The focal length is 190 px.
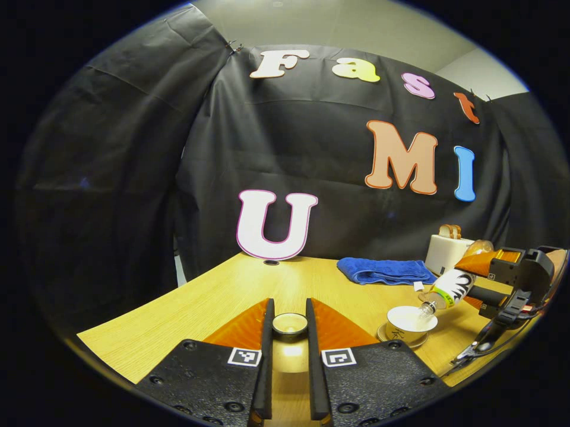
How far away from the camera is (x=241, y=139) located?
0.78 m

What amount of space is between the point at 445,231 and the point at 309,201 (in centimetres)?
60.6

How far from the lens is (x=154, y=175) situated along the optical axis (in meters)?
0.54

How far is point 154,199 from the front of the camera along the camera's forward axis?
55.9 cm

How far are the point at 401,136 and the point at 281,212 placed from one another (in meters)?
0.67

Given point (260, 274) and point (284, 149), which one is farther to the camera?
point (284, 149)

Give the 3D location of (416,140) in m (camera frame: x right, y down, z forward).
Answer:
(0.583, -0.374, 0.643)

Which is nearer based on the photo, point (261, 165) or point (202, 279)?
point (202, 279)

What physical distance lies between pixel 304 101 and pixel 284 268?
2.602 feet

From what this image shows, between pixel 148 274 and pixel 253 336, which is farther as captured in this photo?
pixel 148 274

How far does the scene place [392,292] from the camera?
0.41 metres

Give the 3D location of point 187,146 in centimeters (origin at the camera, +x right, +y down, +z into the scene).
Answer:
(-40.2, -31.3, 66.8)

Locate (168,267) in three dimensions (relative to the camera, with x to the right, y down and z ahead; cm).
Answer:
(-48.3, 24.8, 65.0)

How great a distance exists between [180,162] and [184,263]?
19.09 inches

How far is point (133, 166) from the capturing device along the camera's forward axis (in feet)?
1.47

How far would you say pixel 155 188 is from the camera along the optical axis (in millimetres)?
558

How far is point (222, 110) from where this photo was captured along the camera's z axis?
0.74 m

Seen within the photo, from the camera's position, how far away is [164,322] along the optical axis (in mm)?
193

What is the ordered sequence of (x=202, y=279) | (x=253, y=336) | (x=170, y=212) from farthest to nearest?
1. (x=170, y=212)
2. (x=202, y=279)
3. (x=253, y=336)

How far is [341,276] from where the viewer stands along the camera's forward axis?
0.56 m

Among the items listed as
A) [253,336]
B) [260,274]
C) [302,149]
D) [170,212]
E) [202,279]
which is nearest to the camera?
[253,336]

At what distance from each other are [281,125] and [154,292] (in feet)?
3.16

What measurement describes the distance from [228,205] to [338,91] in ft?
2.54
